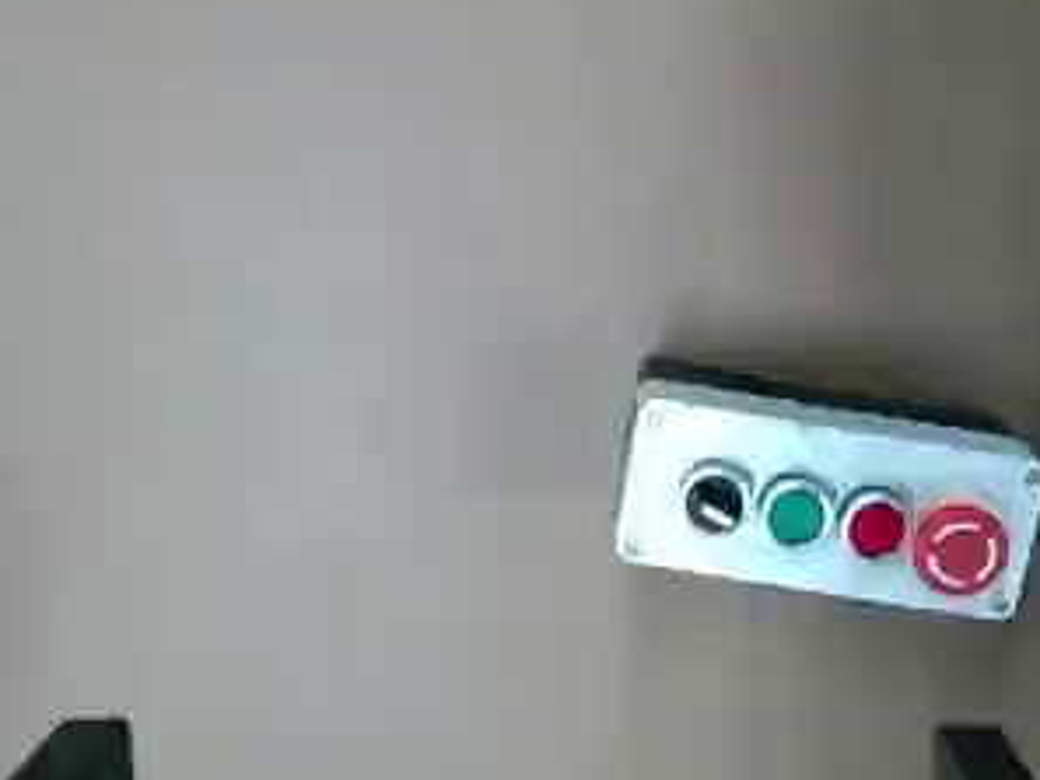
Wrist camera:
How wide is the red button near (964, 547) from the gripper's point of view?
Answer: ~3.8 centimeters
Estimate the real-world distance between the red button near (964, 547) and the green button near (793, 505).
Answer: ~7.0 centimeters
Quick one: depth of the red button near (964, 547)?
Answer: ~54.3 centimeters
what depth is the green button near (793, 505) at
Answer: ~54.8 centimeters
